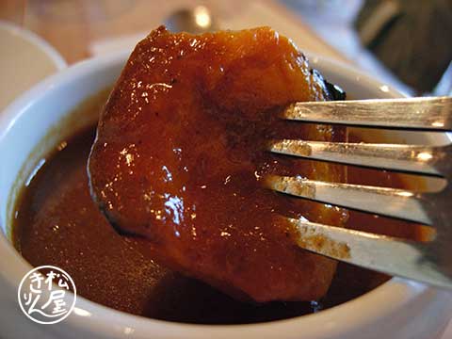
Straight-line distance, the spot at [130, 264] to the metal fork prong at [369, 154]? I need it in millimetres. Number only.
55
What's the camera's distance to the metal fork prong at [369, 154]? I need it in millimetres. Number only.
145
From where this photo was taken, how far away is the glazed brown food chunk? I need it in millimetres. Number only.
152
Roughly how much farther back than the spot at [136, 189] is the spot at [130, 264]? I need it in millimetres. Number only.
27
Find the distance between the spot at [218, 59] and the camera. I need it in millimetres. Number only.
152
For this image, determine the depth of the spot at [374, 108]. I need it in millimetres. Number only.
150
